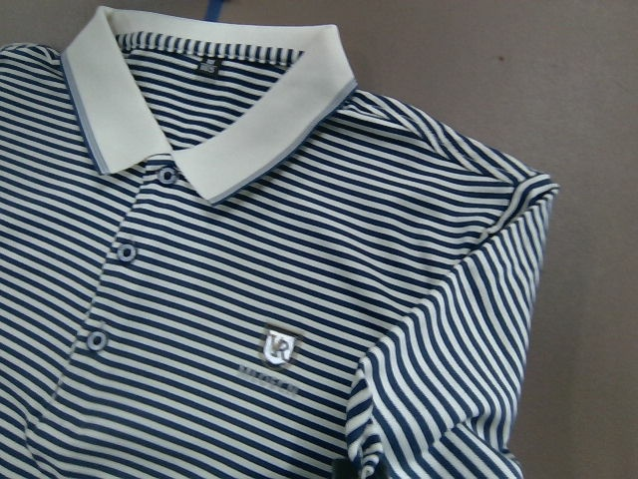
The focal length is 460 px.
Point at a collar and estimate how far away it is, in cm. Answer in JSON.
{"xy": [123, 134], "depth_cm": 27.8}
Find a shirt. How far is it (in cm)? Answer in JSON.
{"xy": [269, 271], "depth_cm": 25.0}
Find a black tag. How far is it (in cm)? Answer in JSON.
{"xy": [209, 65], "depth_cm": 28.6}
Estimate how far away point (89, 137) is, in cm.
27.8
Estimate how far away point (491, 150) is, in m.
0.249
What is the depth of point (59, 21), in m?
0.317
